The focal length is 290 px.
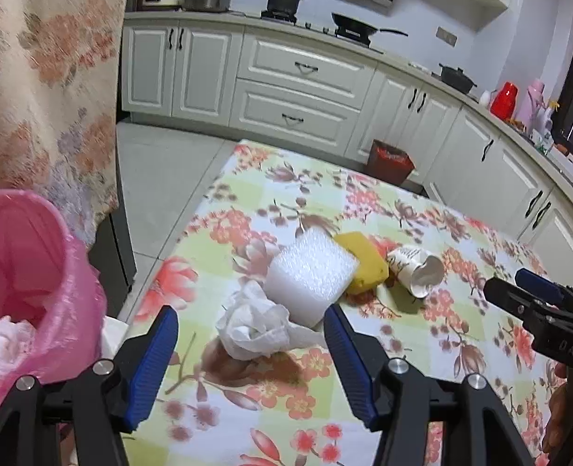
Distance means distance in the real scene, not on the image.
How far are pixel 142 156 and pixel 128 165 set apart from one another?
110 millimetres

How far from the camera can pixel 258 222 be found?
0.344 metres

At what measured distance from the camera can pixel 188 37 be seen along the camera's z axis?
4.154 feet

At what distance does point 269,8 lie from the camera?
1.331 metres

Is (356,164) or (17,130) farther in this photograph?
(356,164)

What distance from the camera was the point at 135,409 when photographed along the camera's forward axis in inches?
2.37

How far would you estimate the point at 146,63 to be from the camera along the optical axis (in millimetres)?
1356

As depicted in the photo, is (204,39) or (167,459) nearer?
(167,459)

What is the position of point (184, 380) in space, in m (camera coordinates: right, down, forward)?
(-0.077, 0.115, 0.192)

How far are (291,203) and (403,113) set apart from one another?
1.456 meters

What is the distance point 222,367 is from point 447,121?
1814 millimetres

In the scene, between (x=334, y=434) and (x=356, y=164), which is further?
(x=356, y=164)

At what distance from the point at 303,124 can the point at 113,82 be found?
4.303ft

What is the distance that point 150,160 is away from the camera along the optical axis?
140.0cm

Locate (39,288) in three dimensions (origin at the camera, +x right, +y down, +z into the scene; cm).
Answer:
(-30.7, 6.9, 25.7)

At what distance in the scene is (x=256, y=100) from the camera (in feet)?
5.009

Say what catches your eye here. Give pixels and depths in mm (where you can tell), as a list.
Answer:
- yellow sponge (364, 266): 292 mm
- crumpled white tissue (255, 329): 199 mm
- flowered curtain (1, 73)
- white foam block (311, 278): 235 mm
- crushed paper cup (416, 271): 287 mm
- tissue ball (3, 346)

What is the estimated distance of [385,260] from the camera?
32.9 centimetres
